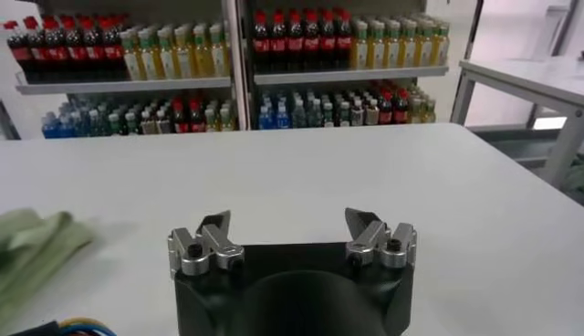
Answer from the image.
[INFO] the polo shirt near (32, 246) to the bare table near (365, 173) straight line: 41 cm
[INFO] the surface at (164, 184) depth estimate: 44 cm
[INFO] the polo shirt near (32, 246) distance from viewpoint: 32 cm
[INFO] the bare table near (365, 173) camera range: 45 cm
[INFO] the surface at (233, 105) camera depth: 147 cm
